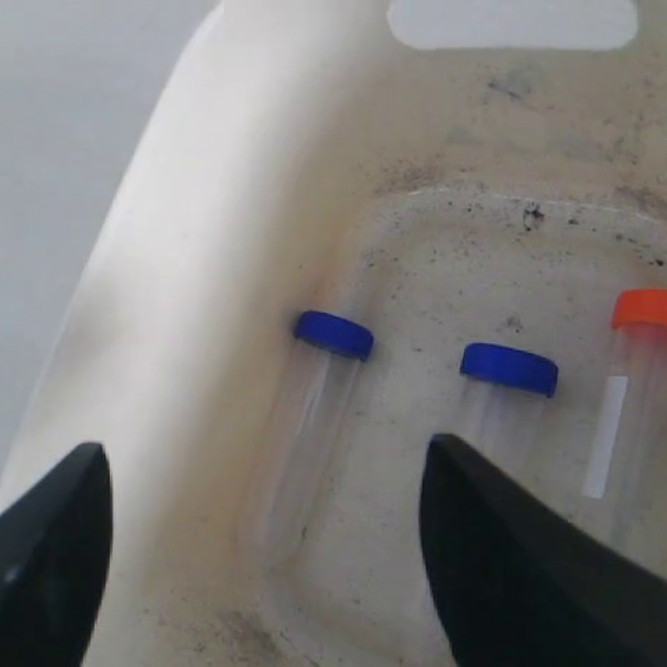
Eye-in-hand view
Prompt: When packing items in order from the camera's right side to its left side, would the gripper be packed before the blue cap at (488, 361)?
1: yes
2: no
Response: 2

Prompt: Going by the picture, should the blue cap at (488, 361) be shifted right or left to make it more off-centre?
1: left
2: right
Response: 2

